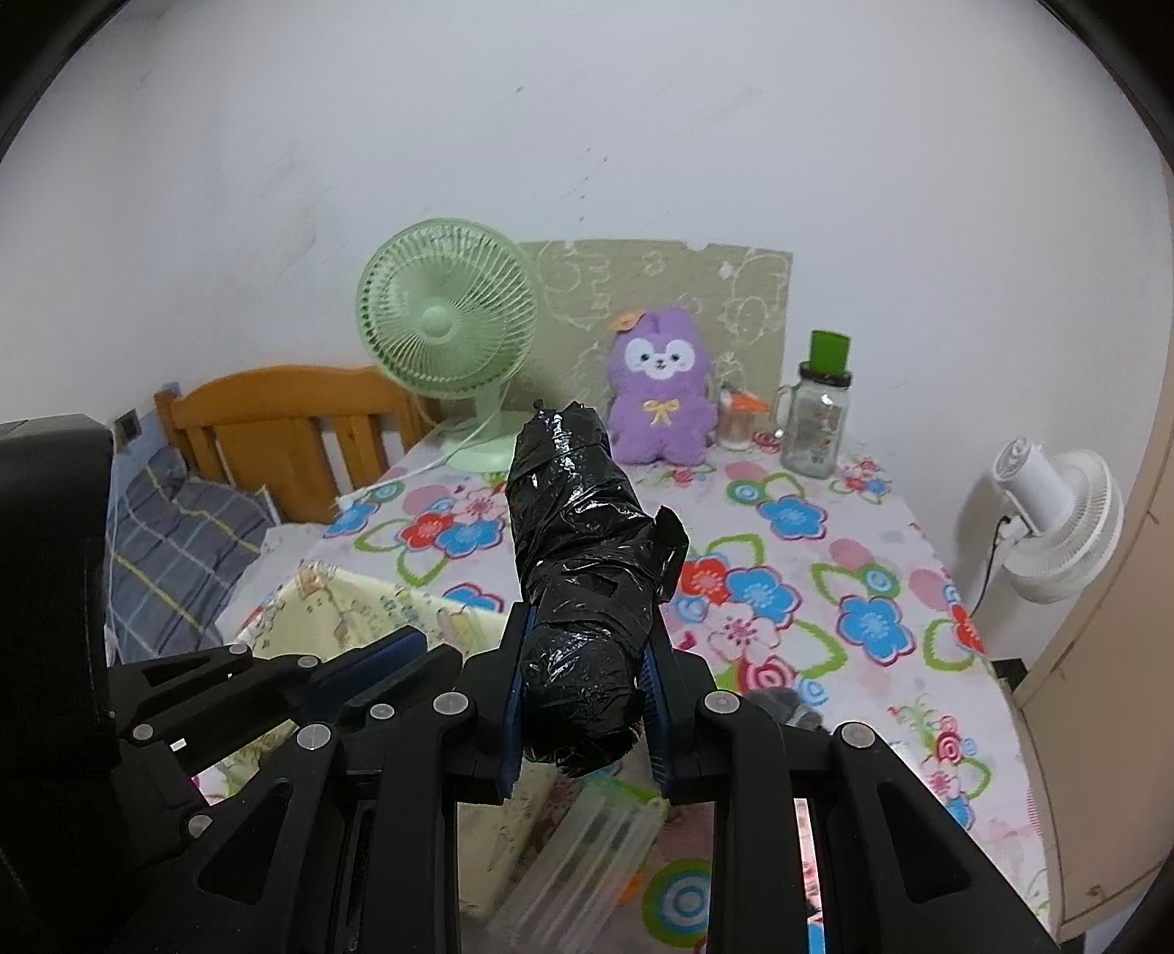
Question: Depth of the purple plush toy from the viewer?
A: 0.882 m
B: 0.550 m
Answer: B

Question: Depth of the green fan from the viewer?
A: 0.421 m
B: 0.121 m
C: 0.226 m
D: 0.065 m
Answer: A

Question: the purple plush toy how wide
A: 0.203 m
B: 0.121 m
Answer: B

